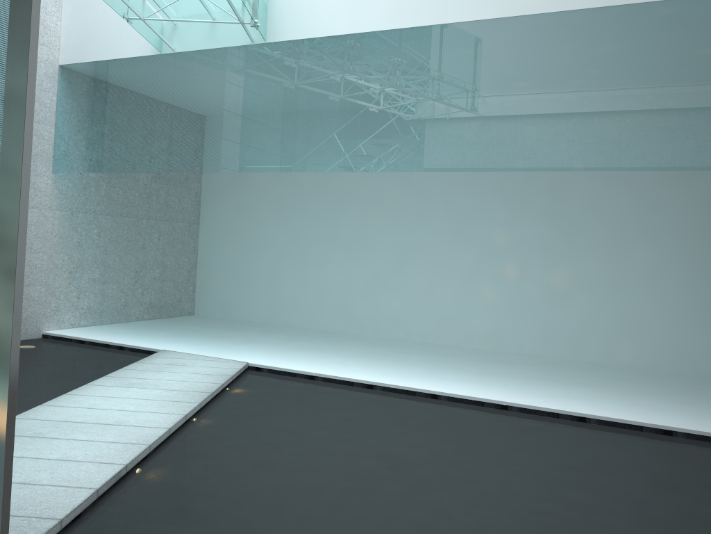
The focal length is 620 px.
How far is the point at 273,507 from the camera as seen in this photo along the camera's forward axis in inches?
95.5

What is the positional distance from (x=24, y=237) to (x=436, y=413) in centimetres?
290

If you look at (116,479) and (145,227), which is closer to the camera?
(116,479)

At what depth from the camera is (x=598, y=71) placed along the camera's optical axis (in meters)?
4.02

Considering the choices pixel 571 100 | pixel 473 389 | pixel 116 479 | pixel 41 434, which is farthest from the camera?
pixel 473 389

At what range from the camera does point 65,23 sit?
6.09 metres

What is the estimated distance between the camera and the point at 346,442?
3295 mm

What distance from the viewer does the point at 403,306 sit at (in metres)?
6.96

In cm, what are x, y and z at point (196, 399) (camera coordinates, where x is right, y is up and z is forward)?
(-98, -95, 379)

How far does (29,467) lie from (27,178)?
140cm

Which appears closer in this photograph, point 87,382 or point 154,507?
point 154,507

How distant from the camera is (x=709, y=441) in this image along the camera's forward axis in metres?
3.69

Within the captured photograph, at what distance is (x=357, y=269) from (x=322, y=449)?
4.13 metres

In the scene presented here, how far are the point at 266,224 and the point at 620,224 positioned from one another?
4.10 m

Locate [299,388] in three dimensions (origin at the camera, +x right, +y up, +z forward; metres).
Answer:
(-0.41, -1.04, 4.51)

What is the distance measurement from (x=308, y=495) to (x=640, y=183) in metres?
4.82

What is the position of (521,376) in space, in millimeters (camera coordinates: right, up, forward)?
(1381, -1090, 5133)

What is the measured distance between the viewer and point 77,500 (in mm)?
2243

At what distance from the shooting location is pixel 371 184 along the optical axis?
282 inches

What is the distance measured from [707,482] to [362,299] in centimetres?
452

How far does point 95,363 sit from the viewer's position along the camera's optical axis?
4971 millimetres

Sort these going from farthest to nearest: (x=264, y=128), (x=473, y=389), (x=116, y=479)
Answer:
(x=264, y=128)
(x=473, y=389)
(x=116, y=479)

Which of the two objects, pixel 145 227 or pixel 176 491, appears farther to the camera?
pixel 145 227
